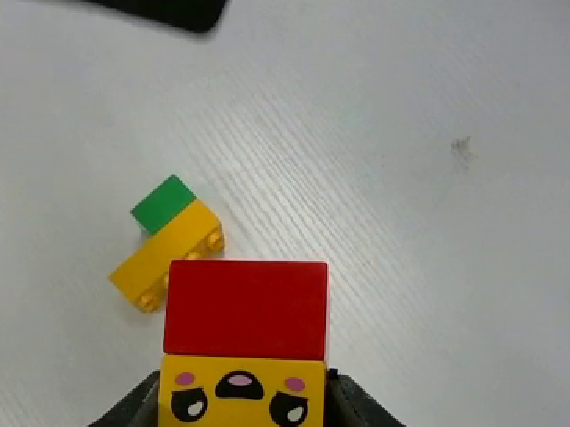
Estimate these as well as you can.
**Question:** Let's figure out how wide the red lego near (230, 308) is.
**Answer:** 1.8 centimeters

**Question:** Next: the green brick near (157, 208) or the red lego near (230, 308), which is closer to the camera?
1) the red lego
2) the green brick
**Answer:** 1

